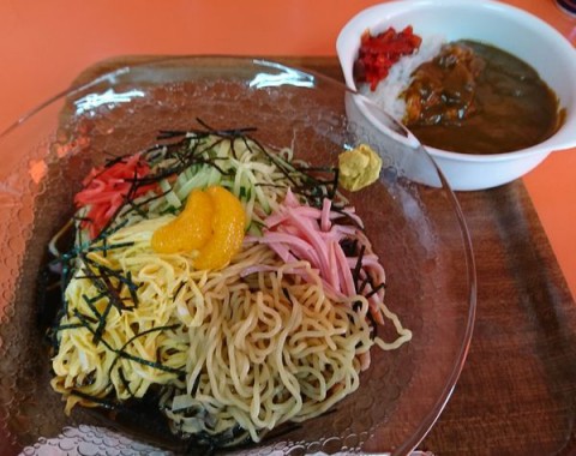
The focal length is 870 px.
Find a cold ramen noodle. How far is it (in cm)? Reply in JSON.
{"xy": [216, 289], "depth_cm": 42.2}
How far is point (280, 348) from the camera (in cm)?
41.2
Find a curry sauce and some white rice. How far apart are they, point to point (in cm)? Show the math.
Curry sauce: pixel (480, 101), depth: about 51.8 cm
White rice: pixel (402, 77), depth: about 52.0 cm
Gap in the image plane: about 4.8 cm
Depth gap = 52.0 - 51.8 = 0.2 cm
Straight-line distance = sqrt(gap in the image plane^2 + depth gap^2) = sqrt(4.8^2 + 0.2^2) = 4.8 cm
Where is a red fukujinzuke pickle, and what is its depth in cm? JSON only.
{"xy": [383, 53], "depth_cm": 51.2}
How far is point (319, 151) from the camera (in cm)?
48.8
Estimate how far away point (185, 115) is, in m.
0.497
